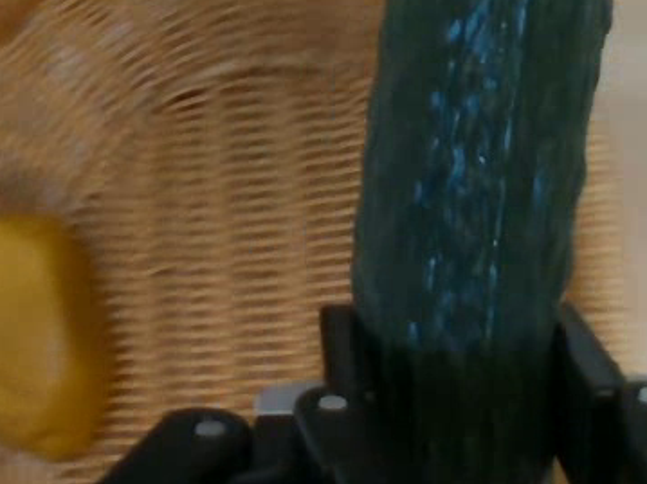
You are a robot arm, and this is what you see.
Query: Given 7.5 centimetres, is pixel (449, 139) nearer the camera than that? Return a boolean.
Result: False
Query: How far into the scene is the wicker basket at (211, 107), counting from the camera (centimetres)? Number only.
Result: 41.6
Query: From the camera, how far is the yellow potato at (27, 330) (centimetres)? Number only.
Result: 37.5
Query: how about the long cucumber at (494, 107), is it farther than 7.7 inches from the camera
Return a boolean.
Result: False
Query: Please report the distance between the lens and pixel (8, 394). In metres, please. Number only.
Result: 0.375
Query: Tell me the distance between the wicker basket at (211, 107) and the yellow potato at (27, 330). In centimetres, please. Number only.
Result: 11.0
